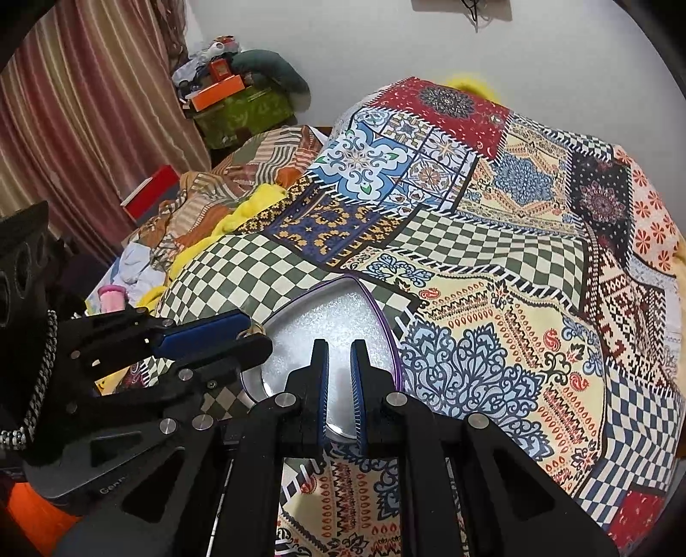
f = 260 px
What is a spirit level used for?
A spirit level is used to check whether a surface is perfectly horizontal or vertical.
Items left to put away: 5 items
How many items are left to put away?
There are 5 items left to put away.
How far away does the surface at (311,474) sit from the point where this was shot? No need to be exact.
14cm.
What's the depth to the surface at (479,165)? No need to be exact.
33cm.
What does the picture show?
A black gripper reaches toward a shiny silvery-white object with a purple rim on patchwork-patterned fabric, with a striped curtain and a pile of belongings behind.
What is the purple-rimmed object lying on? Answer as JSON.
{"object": "purple-rimmed object", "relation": "on", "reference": "patchwork-patterned fabric"}
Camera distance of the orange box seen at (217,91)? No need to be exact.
97cm.
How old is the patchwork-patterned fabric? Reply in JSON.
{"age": null, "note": "can't tell from the photo"}
